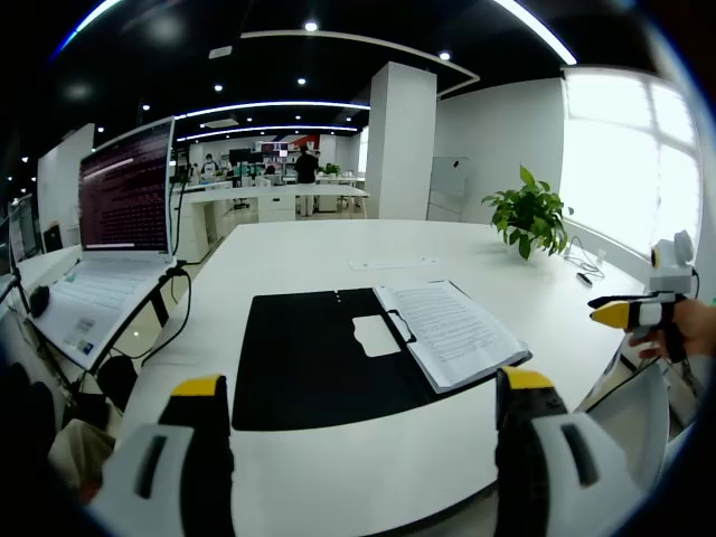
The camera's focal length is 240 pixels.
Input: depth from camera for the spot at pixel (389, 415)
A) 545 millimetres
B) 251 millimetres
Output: B) 251 millimetres
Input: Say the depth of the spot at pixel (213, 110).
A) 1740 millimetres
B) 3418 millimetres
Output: B) 3418 millimetres
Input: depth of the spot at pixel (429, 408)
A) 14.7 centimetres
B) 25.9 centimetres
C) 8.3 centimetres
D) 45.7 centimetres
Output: B) 25.9 centimetres
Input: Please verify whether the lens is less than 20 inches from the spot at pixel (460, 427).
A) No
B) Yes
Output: B) Yes
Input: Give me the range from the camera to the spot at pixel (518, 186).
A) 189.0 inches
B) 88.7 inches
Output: B) 88.7 inches
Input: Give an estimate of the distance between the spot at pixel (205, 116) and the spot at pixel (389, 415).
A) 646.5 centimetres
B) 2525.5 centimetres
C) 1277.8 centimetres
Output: A) 646.5 centimetres
